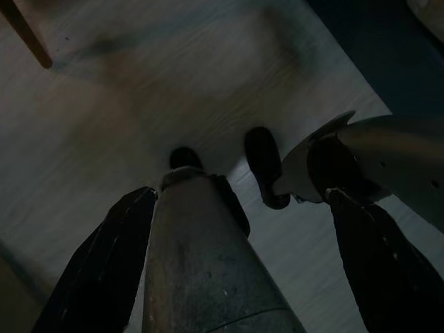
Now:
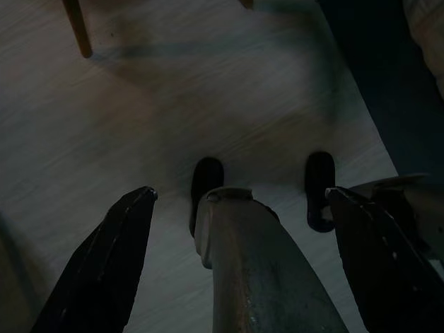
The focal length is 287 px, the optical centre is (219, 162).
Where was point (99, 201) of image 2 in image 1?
[96, 209]
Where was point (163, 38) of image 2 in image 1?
[120, 30]
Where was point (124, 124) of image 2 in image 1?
[102, 126]
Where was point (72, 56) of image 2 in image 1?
[33, 70]
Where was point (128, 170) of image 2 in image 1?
[117, 172]
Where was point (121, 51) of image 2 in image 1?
[80, 53]
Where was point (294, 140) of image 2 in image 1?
[277, 103]
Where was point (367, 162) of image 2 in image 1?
[357, 109]
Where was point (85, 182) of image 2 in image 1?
[78, 194]
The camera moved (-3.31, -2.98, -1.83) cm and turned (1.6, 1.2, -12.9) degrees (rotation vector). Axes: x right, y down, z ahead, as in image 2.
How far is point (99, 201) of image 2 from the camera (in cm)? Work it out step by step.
Same point in image 1: (96, 209)
Lens distortion: small
Without the rotation = (96, 209) rotated by (-1.6, -1.2, 12.9) degrees = (80, 188)
Shift in x = 80 - 99 = -19 px
Pixels from centre = 80 - 219 = -139 px
Depth = (focal length * move right - pixels from centre * move ahead) / shift = (287 * (-3.31) - (-139) * (-1.83)) / (-19) = (-949.97 - 254.37) / (-19) = -1204.34 / (-19) = 63.4 cm
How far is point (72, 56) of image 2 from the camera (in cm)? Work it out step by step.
Same point in image 1: (33, 70)
Lens distortion: small
Without the rotation = (33, 70) rotated by (-1.6, -1.2, 12.9) degrees = (51, 38)
Shift in x = 51 - 72 = -21 px
Pixels from centre = 51 - 219 = -168 px
Depth = (focal length * move right - pixels from centre * move ahead) / shift = (287 * (-3.31) - (-168) * (-1.83)) / (-21) = (-949.97 - 307.44) / (-21) = -1257.41 / (-21) = 59.9 cm
